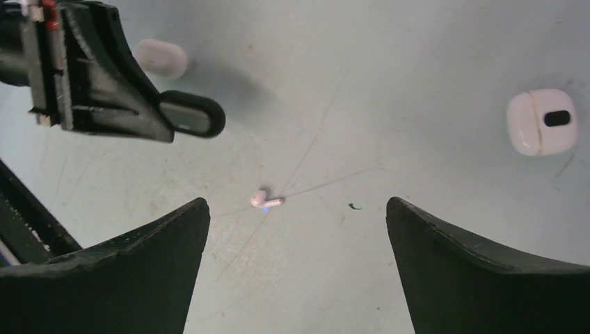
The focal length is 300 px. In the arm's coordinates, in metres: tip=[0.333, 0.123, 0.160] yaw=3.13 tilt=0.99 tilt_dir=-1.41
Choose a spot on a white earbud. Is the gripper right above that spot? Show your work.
White earbud: at (259, 201)
Going straight down, the gripper lands at: (336, 197)
Gap right in the picture ≈ -0.076 m
Gap up in the picture ≈ -0.004 m
Picture right, in the arm's axes = (cos(yaw), sin(yaw)) = (cos(3.13), sin(3.13)) = (-1.000, 0.012)
Picture up, in the arm's axes = (-sin(yaw), cos(yaw)) = (-0.012, -1.000)
Move = gap right × picture right + gap up × picture up = -0.076 × (-1.000, 0.012) + (-0.004) × (-0.012, -1.000) = (0.076, 0.003) m
New position = tip + move = (0.333, 0.123) + (0.076, 0.003) = (0.409, 0.126) m
Distance to move = √(0.076² + 0.003²) = 0.076 m
Lined up (within 0.02 m)? 0.076 ≥ 0.02, so no
